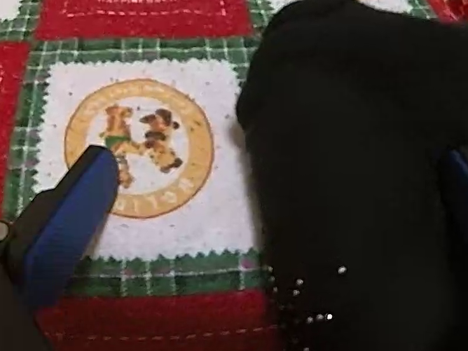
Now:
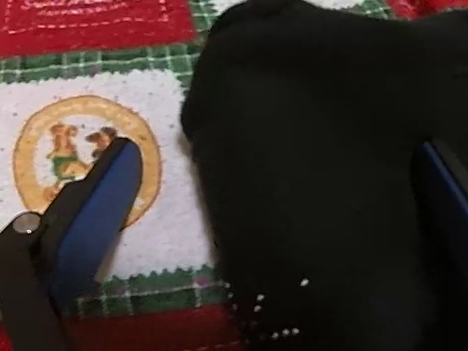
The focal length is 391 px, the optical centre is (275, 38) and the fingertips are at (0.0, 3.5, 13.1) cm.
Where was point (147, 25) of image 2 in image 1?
[205, 18]
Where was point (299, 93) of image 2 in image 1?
[352, 88]
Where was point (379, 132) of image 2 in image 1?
[424, 130]
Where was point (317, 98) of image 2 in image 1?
[368, 94]
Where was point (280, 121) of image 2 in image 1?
[332, 114]
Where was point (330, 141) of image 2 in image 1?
[378, 136]
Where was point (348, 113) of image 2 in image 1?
[396, 110]
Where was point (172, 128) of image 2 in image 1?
[227, 117]
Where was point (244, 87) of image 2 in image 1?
[300, 79]
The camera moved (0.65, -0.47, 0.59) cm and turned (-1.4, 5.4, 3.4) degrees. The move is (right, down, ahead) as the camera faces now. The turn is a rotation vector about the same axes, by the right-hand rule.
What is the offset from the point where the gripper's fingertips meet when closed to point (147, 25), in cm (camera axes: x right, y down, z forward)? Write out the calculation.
Same point in image 1: (205, 18)
Lens distortion: too large to triangulate
Depth by eye ≈ 14.3 cm
Right of the camera ≈ -4.9 cm
Down from the camera ≈ -0.5 cm
Offset = (right, down, depth) - fingertips = (-4.9, -0.5, 14.3) - (0.0, 3.5, 13.1) = (-4.9, -4.0, 1.2) cm
Between the fingers? no
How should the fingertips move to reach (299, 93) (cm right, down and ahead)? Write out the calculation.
Same point in image 1: (352, 88)
Lens distortion: small
Without the rotation = (352, 88) rotated by (1.4, -5.4, -3.4) degrees = (317, 74)
Parallax in y = 74 - 93 = -19 px
Pixels from centre = 74 - 38 = 36 px
Depth = (focal length · move down - pixels from centre · move ahead) / parallax = (391 · (-0.47) - 36 · 0.59) / (-19) = (-183.77 - 21.24) / (-19) = -205.01 / (-19) = 10.8 cm
Right of the camera = (x - centre x) · depth / focal length = (299 - 275) · 10.8 / 391 = 0.7 cm
Down from the camera = (y - centre y) · depth / focal length = (93 - 38) · 10.8 / 391 = 1.5 cm
Offset = (right, down, depth) - fingertips = (0.7, 1.5, 10.8) - (0.0, 3.5, 13.1) = (0.7, -2.0, -2.3) cm
Between the fingers? no
